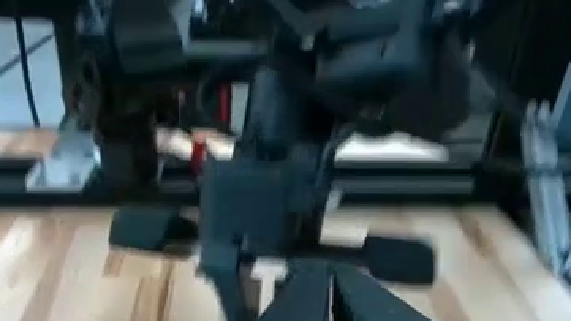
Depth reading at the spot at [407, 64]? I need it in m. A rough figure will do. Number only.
0.25
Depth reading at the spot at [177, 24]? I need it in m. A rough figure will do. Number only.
0.42
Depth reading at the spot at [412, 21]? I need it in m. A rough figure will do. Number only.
0.26
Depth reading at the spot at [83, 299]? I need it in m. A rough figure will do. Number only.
0.35
